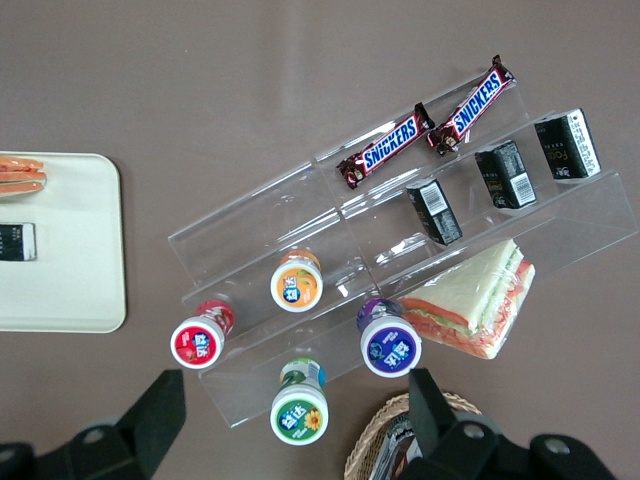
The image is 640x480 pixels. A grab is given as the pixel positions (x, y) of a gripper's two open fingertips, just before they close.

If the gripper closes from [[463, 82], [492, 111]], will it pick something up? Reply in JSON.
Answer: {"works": true}

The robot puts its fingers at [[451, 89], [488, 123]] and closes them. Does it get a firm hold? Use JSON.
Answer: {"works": true}

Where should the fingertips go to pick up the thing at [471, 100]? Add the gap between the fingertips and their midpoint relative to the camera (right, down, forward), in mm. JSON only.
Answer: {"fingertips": [[455, 94], [482, 120]], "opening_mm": 53, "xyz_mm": [200, -184, 531]}

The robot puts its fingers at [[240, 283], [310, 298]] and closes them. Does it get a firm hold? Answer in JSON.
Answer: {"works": false, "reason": "finger_hits_object"}

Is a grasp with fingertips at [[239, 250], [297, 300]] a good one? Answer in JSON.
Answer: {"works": false, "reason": "finger_hits_object"}

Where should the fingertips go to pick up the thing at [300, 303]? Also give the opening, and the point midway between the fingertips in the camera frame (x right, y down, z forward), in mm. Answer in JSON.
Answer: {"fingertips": [[266, 272], [330, 288]], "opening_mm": 75, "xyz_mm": [-30, 45, 437]}

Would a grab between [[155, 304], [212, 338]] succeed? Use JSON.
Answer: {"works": false, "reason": "finger_hits_object"}

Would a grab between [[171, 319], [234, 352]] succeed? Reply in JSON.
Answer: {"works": true}

